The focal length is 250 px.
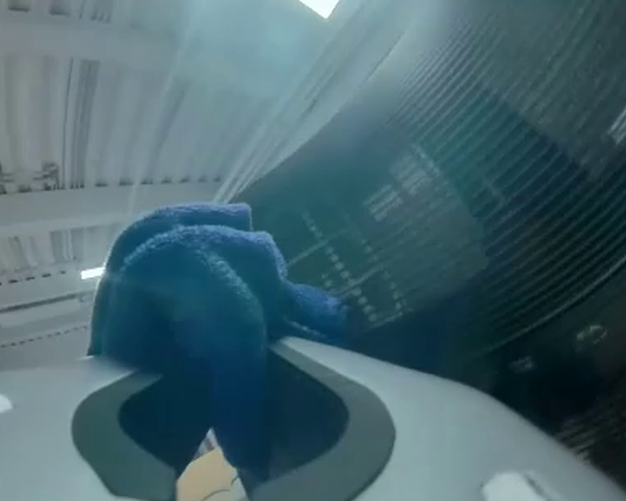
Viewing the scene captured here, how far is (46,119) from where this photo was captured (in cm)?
90.8

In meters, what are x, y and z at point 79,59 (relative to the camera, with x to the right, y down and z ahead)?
(-1.376, -1.181, 0.784)

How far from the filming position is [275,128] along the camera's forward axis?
2.13 m

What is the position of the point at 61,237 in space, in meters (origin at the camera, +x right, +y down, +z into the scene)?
(-2.812, -0.045, 1.876)

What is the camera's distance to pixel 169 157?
82.02 inches

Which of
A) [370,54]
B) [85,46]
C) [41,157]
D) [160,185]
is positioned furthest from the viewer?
[160,185]

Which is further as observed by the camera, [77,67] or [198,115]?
[198,115]

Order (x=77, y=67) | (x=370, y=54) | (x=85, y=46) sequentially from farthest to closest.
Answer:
1. (x=370, y=54)
2. (x=77, y=67)
3. (x=85, y=46)

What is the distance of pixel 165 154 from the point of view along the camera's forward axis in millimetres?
2014

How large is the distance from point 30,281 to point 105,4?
3812mm

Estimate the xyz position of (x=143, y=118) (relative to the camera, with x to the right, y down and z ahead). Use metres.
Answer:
(-1.356, -1.089, 1.512)

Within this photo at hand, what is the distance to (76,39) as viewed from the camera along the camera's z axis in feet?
1.92

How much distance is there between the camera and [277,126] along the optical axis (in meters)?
2.13

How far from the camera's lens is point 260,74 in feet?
5.55

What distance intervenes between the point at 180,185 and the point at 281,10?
209.6 cm

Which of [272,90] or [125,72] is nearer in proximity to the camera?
[125,72]

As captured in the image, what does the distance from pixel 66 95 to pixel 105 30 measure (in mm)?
592

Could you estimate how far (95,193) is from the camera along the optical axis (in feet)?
5.71

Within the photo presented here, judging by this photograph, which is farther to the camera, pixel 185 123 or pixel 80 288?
pixel 80 288

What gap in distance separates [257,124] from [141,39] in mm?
1659

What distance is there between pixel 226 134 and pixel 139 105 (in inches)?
40.47

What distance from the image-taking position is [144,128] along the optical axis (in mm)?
1607

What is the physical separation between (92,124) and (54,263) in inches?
90.38
